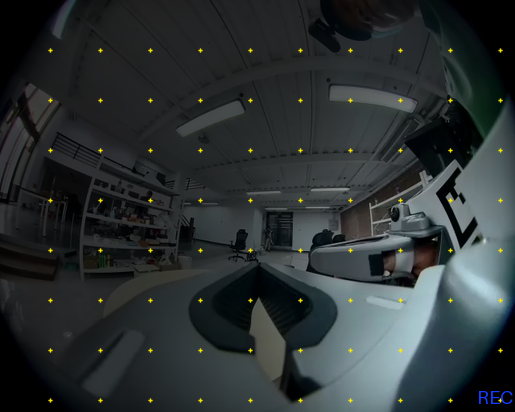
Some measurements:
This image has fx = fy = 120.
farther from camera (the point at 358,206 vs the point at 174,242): The point at 358,206.
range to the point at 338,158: 2.23 m.
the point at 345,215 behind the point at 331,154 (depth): 3.12 m.
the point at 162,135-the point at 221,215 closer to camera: The point at 162,135.
